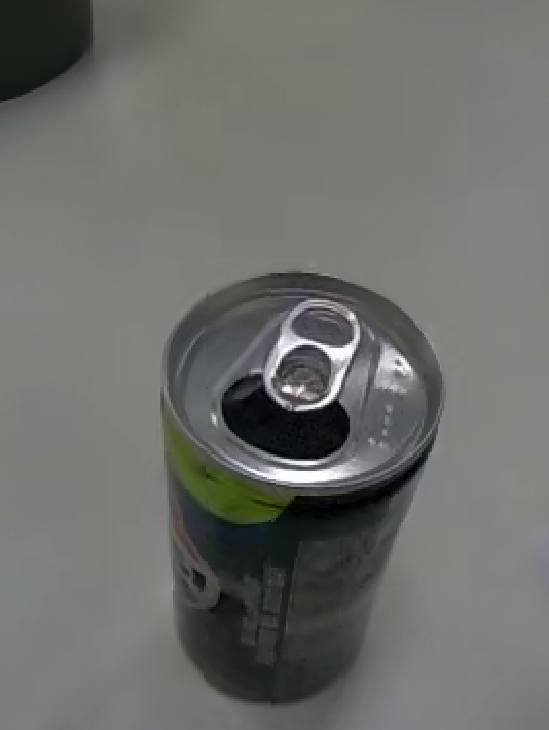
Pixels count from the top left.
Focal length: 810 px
Need depth of pixel x=208, y=607 from the camera. Tell me briefly. Answer: Pixel x=208, y=607 sits about 7.1 inches away.
distance camera the can seen at x=301, y=490
Tell me briefly. Answer: It's about 5.4 inches away.
From the viewpoint of this shot, is pixel x=375, y=313 under 4 inches away? Answer: no
